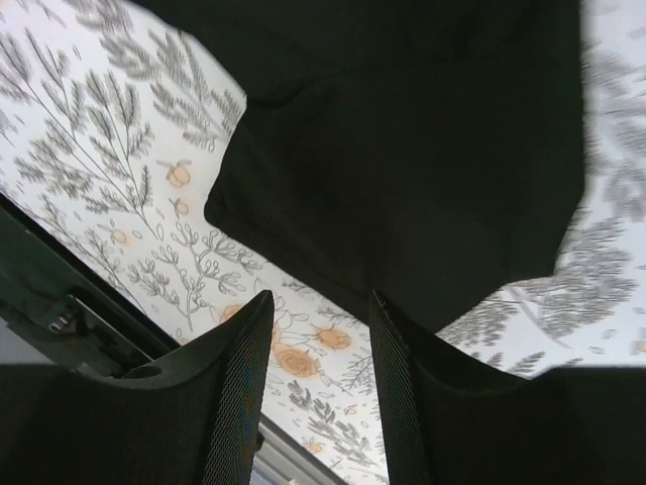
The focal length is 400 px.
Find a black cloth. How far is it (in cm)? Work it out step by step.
Pixel: (402, 162)
Edges: (222, 165), (582, 165)
Span in pixels = 582 - 222 = 360 px
Actual span: about 14.7 cm
Depth = focal length * actual span / span in pixels = 400 * 14.7 / 360 = 16.3 cm
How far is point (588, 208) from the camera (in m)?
0.162
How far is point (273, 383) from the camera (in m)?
0.287
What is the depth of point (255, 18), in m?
0.136
